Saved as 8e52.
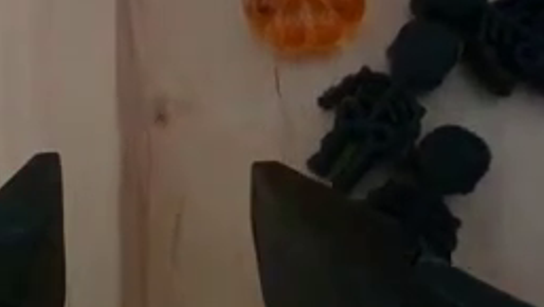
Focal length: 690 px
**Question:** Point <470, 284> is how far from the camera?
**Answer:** About 7.7 centimeters.

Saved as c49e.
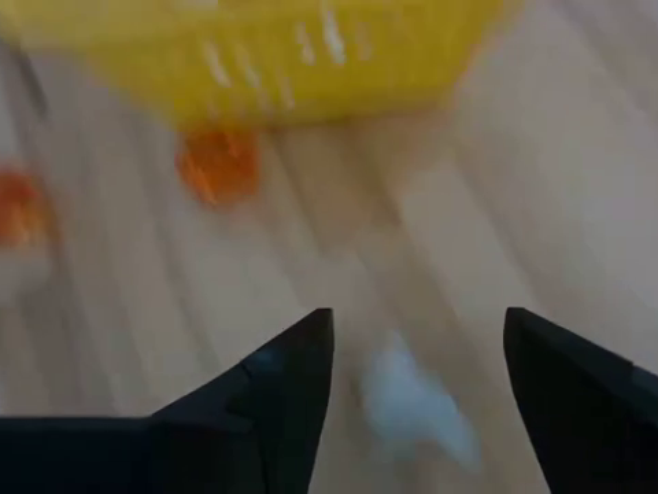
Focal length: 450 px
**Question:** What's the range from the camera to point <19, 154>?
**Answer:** Maybe 14.7 centimeters.

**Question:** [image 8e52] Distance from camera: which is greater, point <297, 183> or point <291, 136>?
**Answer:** Point <291, 136> lies farther out.

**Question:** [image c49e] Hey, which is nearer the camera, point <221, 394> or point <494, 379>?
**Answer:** Point <221, 394> sits closer.

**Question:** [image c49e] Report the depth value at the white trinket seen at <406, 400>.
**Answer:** It's about 11.5 centimeters away.

